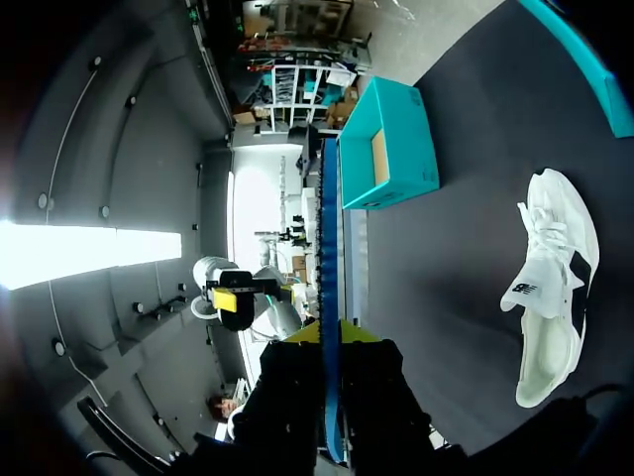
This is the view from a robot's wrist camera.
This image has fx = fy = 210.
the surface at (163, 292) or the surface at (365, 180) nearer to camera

surface at (365, 180)

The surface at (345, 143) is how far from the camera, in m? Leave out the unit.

0.75

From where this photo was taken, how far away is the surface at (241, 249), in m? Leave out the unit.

4.41

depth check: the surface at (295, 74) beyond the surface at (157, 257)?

Yep

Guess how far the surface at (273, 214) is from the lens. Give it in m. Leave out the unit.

4.46

